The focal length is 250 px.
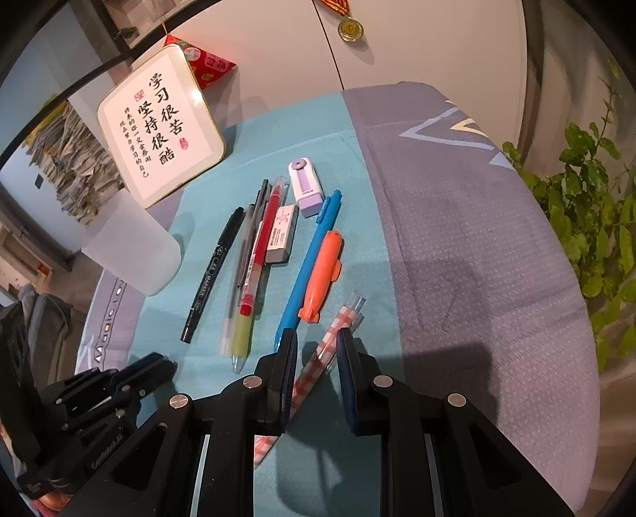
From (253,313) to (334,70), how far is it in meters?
0.585

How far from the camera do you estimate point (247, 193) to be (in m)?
0.252

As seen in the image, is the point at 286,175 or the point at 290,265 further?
the point at 286,175

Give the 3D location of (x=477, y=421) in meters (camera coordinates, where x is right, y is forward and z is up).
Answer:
(0.049, 0.052, -0.045)

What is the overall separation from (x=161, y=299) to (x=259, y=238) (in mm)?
127

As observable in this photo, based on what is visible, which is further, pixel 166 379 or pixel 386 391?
pixel 166 379

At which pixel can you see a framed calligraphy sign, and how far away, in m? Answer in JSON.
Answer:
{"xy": [158, 127], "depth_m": 0.272}

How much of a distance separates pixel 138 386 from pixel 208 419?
114mm

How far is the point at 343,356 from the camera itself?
9.7 cm

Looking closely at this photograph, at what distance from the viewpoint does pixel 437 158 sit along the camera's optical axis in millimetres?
199

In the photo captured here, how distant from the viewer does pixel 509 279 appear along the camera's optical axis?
0.125 meters

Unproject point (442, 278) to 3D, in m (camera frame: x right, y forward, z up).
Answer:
(0.081, 0.143, -0.004)

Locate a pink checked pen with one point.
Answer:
[341, 322]

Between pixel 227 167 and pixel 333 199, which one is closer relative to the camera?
pixel 333 199

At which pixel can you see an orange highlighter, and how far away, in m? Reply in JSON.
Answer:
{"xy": [323, 275], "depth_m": 0.160}

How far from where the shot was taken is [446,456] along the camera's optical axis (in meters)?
0.047

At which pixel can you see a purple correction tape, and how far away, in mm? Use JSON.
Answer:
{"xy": [306, 187], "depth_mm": 205}

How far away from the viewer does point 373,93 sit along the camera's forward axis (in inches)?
12.37

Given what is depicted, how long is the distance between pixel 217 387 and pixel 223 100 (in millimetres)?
667

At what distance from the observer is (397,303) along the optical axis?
144 mm

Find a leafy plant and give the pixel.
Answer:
(596, 218)

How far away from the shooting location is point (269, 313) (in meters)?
0.168

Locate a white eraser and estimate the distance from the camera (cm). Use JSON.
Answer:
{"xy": [282, 234], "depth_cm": 18.9}
